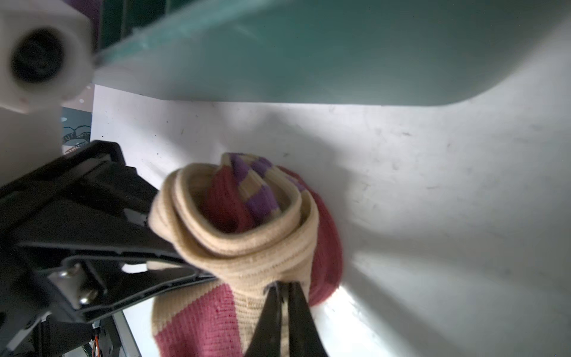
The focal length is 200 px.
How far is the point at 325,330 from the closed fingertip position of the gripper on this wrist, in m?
0.041

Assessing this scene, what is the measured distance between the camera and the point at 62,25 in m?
0.065

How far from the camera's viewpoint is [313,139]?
109 mm

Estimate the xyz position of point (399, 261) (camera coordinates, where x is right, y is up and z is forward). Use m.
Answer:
(0.051, -0.035, 0.088)

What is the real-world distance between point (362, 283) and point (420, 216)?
42mm

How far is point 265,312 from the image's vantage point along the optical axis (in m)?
0.071

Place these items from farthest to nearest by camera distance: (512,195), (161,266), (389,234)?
1. (161,266)
2. (389,234)
3. (512,195)

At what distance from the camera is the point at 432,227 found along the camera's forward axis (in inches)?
3.13

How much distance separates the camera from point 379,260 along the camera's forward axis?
0.305 ft

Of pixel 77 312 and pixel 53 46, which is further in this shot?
pixel 77 312

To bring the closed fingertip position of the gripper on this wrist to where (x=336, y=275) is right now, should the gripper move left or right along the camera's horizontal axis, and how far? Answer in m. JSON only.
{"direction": "right", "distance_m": 0.027}

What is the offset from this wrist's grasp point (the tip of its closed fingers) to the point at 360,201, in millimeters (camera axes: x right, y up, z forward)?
(38, 39, 2)

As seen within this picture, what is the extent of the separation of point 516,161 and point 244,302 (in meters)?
0.113

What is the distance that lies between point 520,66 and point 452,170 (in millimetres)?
35

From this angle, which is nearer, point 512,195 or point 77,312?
point 512,195

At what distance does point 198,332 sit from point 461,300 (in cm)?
12.5

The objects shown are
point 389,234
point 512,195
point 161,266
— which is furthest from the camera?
point 161,266

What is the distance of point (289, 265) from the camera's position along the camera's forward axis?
80 millimetres

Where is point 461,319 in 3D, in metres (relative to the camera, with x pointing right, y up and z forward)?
(0.067, -0.051, 0.076)

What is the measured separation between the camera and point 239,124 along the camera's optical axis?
0.148m

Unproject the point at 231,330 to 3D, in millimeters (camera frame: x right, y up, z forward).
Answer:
(-26, -72, 99)

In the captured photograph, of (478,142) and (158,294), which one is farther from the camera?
(158,294)

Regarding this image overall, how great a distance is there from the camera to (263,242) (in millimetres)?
78

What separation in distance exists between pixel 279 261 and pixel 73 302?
11.1 cm

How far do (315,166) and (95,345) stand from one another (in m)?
0.494

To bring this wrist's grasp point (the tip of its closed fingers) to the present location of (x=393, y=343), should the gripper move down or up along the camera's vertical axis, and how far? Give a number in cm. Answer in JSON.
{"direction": "down", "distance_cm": 2.1}

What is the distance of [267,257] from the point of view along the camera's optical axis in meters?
0.077
